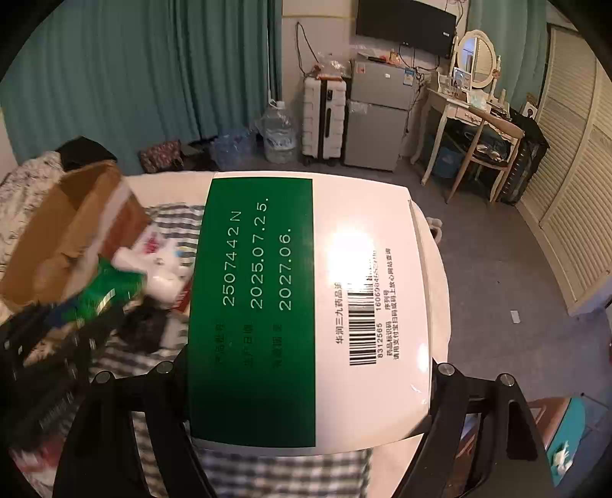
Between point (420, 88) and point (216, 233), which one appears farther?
point (420, 88)

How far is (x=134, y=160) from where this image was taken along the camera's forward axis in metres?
1.33

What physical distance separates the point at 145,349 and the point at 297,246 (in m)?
0.30

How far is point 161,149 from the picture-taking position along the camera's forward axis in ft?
4.85

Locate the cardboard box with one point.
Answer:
(65, 238)

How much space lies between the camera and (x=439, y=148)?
4.558 ft

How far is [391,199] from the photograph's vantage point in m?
0.10

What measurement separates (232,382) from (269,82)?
206.8 centimetres

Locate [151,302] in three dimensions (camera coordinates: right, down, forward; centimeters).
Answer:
(-20.7, 6.1, 26.3)

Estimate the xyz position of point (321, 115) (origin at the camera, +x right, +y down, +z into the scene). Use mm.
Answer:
(104, -916, 1328)

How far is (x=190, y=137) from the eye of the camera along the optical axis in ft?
6.11

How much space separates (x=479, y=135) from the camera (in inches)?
39.31

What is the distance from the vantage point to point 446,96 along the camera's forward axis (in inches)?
42.00

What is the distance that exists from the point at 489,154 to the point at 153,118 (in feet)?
8.01

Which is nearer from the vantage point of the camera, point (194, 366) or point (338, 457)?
point (194, 366)

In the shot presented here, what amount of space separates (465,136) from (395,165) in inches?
23.11

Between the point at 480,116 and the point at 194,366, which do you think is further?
the point at 480,116

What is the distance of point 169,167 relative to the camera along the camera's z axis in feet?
4.76
